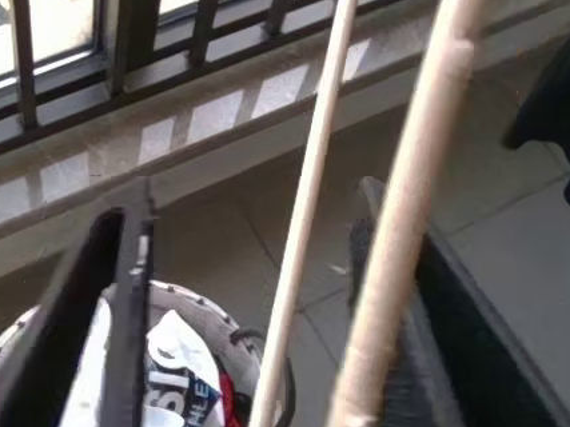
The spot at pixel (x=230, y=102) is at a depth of 125.4 cm.
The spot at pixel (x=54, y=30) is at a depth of 106.5 cm.
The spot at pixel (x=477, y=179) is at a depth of 160.5 cm.
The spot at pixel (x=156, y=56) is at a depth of 119.0 cm.
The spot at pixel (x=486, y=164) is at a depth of 162.3 cm.
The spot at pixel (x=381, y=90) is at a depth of 144.6 cm.
